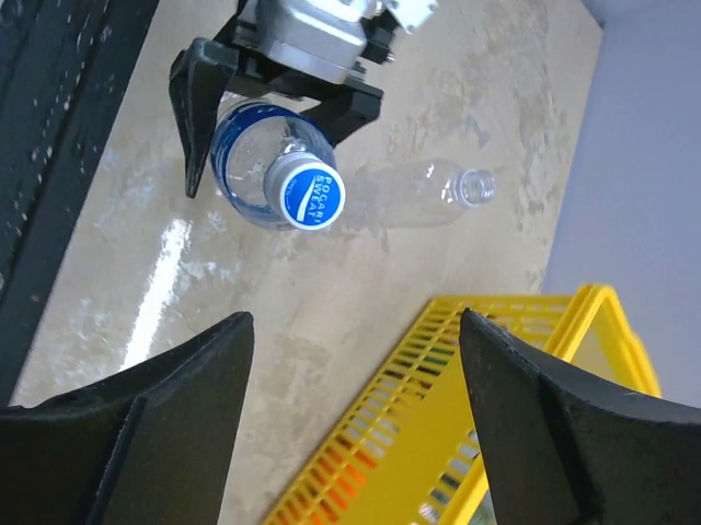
<question>If the camera-carrying gripper advances 0.042 m, do the fingertips stop short of the point even with the labelled bottle at pixel 274,161?</question>
<answer>Yes</answer>
<question>Which direction should the gripper move sideways to give the labelled bottle at pixel 274,161 a wide berth?</question>
<answer>right</answer>
<question>Is the end effector positioned to the left of the white-sided bottle cap at pixel 305,190?</question>
<answer>No</answer>
